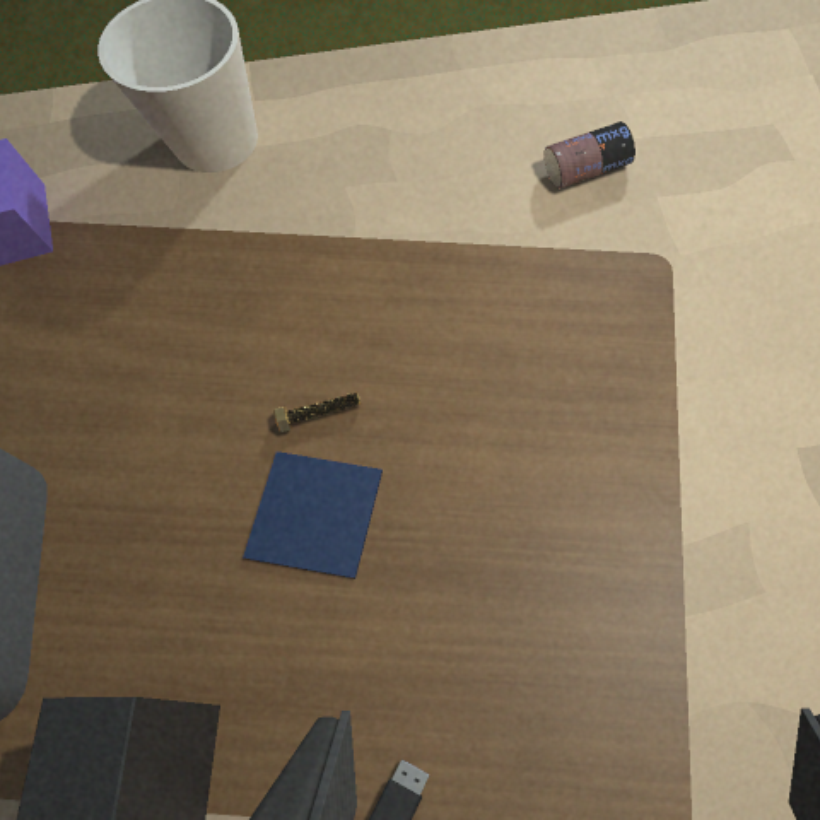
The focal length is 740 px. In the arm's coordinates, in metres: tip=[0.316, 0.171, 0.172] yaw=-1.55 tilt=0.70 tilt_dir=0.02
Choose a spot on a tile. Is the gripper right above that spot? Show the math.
Tile: pixel (315, 515)
Where the gripper would land if lowered vertically: (521, 739)
Gap right in the image ≈ -0.103 m
Gap up in the image ≈ 0.105 m
Image right, in the arm's axes = (cos(yaw), sin(yaw)) = (cos(-1.55), sin(-1.55)) = (0.021, -1.000)
Image up, in the arm's axes = (-sin(yaw), cos(yaw)) = (1.000, 0.021)
Move = gap right · image right + gap up · image up = -0.103 · (0.021, -1.000) + 0.105 · (1.000, 0.021) = (0.103, 0.105) m
New position = tip + move = (0.316, 0.171) + (0.103, 0.105) = (0.419, 0.276) m
Distance to move = √(0.103² + 0.105²) = 0.147 m
Lined up (within 0.02 m)? 0.147 ≥ 0.02, so no
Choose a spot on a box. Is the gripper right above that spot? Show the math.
Box: pixel (120, 759)
Where the gripper would land if lowered vertically: (521, 739)
Gap right in the image ≈ -0.140 m
Gap up in the image ≈ -0.005 m
Image right, in the arm's axes = (cos(yaw), sin(yaw)) = (cos(-1.55), sin(-1.55)) = (0.021, -1.000)
Image up, in the arm's axes = (-sin(yaw), cos(yaw)) = (1.000, 0.021)
Move = gap right · image right + gap up · image up = -0.140 · (0.021, -1.000) + (-0.005) · (1.000, 0.021) = (-0.008, 0.140) m
New position = tip + move = (0.316, 0.171) + (-0.008, 0.140) = (0.308, 0.311) m
Distance to move = √((-0.008)² + 0.140²) = 0.140 m
Lined up (within 0.02 m)? 0.140 ≥ 0.02, so no
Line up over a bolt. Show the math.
Bolt: pixel (313, 410)
Where the gripper would land if lowered vertically: (521, 739)
Gap right in the image ≈ -0.109 m
Gap up in the image ≈ 0.160 m
Image right, in the arm's axes = (cos(yaw), sin(yaw)) = (cos(-1.55), sin(-1.55)) = (0.021, -1.000)
Image up, in the arm's axes = (-sin(yaw), cos(yaw)) = (1.000, 0.021)
Move = gap right · image right + gap up · image up = -0.109 · (0.021, -1.000) + 0.160 · (1.000, 0.021) = (0.158, 0.112) m
New position = tip + move = (0.316, 0.171) + (0.158, 0.112) = (0.474, 0.283) m
Distance to move = √(0.158² + 0.112²) = 0.194 m
Already lined up (within 0.02 m)? 0.194 ≥ 0.02, so no
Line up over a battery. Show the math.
Battery: pixel (590, 154)
Where the gripper would land if lowered vertically: (521, 739)
Gap right in the image ≈ 0.045 m
Gap up in the image ≈ 0.321 m
Image right, in the arm's axes = (cos(yaw), sin(yaw)) = (cos(-1.55), sin(-1.55)) = (0.021, -1.000)
Image up, in the arm's axes = (-sin(yaw), cos(yaw)) = (1.000, 0.021)
Move = gap right · image right + gap up · image up = 0.045 · (0.021, -1.000) + 0.321 · (1.000, 0.021) = (0.322, -0.038) m
New position = tip + move = (0.316, 0.171) + (0.322, -0.038) = (0.638, 0.133) m
Distance to move = √(0.322² + (-0.038)²) = 0.324 m
Already lined up (within 0.02 m)? 0.324 ≥ 0.02, so no
